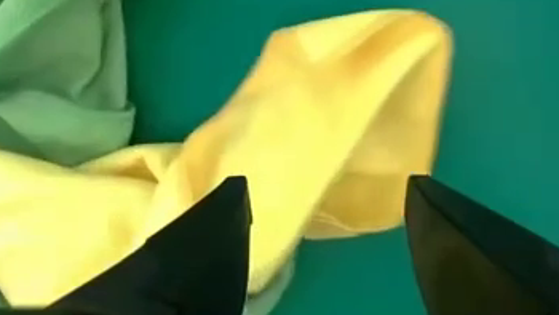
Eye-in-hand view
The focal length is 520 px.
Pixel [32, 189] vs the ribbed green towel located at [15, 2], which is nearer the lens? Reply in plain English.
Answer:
The ribbed green towel located at [15, 2] is closest.
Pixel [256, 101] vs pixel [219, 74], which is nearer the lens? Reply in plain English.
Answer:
Pixel [256, 101] is closest.
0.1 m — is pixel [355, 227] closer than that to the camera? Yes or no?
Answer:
No
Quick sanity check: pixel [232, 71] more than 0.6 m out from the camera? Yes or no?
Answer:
No
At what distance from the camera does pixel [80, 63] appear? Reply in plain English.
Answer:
Maybe 0.252 m.
